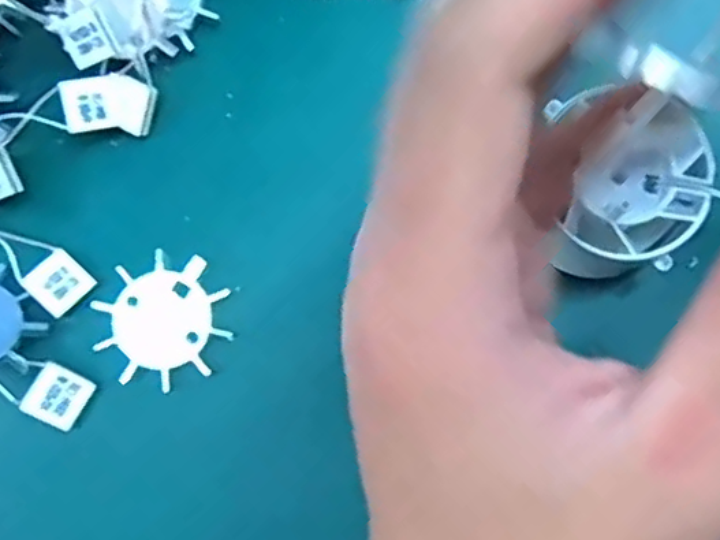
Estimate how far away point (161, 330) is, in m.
0.24
